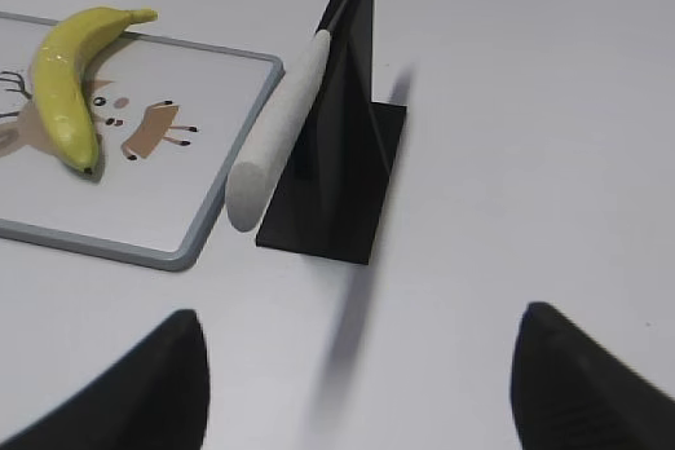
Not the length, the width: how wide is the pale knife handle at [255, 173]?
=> 0.8 in
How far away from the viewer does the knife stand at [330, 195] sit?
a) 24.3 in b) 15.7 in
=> b
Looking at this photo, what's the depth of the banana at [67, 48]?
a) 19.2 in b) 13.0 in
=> a
